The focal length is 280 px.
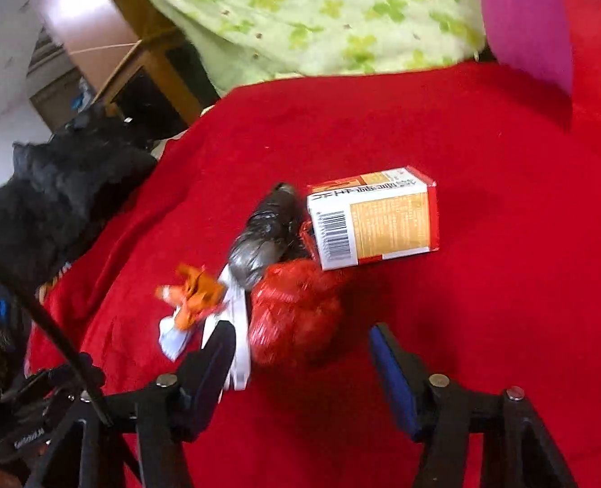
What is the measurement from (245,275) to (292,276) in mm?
56

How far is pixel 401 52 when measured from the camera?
52.0cm

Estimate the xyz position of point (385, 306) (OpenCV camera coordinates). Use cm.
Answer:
(5.5, 4.0, 17.1)

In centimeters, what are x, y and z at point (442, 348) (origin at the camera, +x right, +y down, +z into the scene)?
(8.1, 5.9, 13.4)

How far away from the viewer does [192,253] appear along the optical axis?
0.347 metres

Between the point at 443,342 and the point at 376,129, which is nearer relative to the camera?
the point at 443,342

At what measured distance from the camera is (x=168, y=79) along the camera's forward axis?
0.752 m

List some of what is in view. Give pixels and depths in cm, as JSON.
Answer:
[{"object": "red foil wrapper", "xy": [295, 316], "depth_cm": 15.3}, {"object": "carton", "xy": [373, 217], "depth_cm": 15.6}]

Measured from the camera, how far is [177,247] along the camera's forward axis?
38.2 cm

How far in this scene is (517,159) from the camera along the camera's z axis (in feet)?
0.614

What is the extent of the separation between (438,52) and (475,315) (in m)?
0.648

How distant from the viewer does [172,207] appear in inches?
20.11

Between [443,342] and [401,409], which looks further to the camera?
[443,342]

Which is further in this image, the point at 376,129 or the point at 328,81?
the point at 328,81

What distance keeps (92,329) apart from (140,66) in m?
0.853

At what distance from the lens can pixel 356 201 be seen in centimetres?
15.4

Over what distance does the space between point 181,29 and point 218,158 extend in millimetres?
720

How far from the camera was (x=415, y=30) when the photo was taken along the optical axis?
0.489 meters
